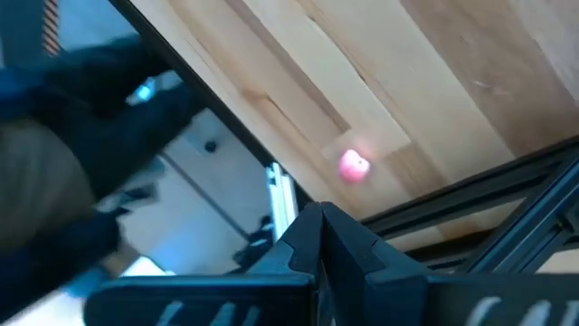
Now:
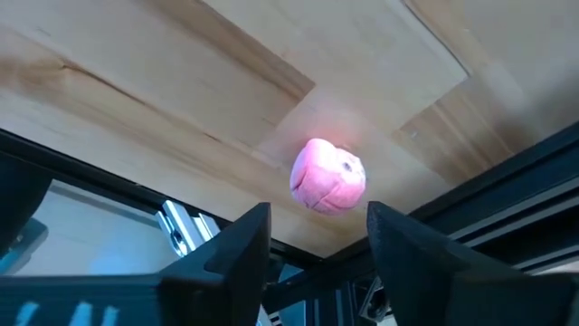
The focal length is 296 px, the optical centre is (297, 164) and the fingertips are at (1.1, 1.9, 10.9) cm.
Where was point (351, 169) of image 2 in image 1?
[359, 166]
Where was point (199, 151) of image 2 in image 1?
[300, 144]
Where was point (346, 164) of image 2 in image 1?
[360, 161]
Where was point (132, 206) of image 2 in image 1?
[259, 160]
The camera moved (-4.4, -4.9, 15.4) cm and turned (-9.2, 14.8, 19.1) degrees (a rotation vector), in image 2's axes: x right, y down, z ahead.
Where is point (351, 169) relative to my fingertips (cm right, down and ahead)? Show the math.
Same point in image 1: (359, 166)
Lens distortion: small
Corrected for the turn = (359, 166) rotated by (9.2, -14.8, -19.1) degrees = (273, 111)
Parallax in x = 273 - 351 = -78 px
Pixels from centre = 273 - 297 = -24 px
Depth = (focal length * move right - pixels from centre * move ahead) / parallax = (296 * (-4.4) - (-24) * 15.4) / (-78) = (-1302.4 - (-369.6)) / (-78) = -932.8 / (-78) = 12.0 cm
Right of the camera = (x - centre x) * depth / focal length = (351 - 297) * 12.0 / 296 = 2.2 cm
Down from the camera = (y - centre y) * depth / focal length = (169 - 164) * 12.0 / 296 = 0.2 cm
Offset = (right, down, depth) - fingertips = (2.2, 0.2, 12.0) - (1.1, 1.9, 10.9) = (1.1, -1.7, 1.1) cm
Between the fingers? maybe
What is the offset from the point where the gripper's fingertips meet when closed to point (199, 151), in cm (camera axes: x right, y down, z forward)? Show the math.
Same point in image 1: (300, 144)
Lens distortion: small
Corrected for the turn = (300, 144) rotated by (9.2, -14.8, -19.1) degrees = (207, 108)
Parallax in y = 108 - 151 = -43 px
Pixels from centre = 108 - 164 = -56 px
Depth = (focal length * move down - pixels from centre * move ahead) / parallax = (296 * (-4.9) - (-56) * 15.4) / (-43) = (-1450.4 - (-862.4)) / (-43) = -588 / (-43) = 13.7 cm
Right of the camera = (x - centre x) * depth / focal length = (199 - 297) * 13.7 / 296 = -4.5 cm
Down from the camera = (y - centre y) * depth / focal length = (151 - 164) * 13.7 / 296 = -0.6 cm
Offset = (right, down, depth) - fingertips = (-4.5, -0.6, 13.7) - (1.1, 1.9, 10.9) = (-5.6, -2.5, 2.8) cm
Between the fingers? no
